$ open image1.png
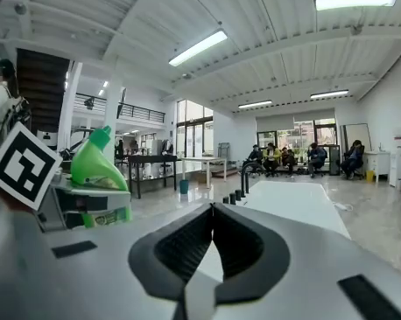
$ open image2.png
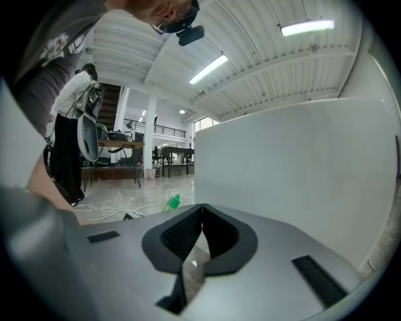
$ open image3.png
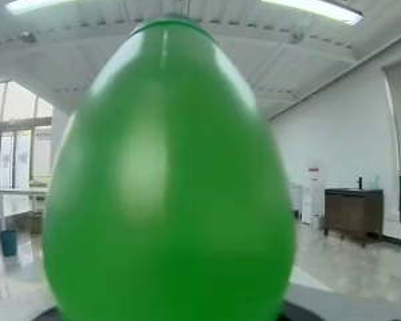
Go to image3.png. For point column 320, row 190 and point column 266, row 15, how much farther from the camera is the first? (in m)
~1.76 m

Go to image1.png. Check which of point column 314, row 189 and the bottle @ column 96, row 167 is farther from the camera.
point column 314, row 189

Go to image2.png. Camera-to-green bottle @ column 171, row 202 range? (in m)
~0.25 m

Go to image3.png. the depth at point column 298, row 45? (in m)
~2.59 m

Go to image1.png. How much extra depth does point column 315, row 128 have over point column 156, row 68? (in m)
~1.30 m

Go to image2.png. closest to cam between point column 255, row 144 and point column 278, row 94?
point column 255, row 144

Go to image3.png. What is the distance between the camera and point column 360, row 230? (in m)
~2.67 m

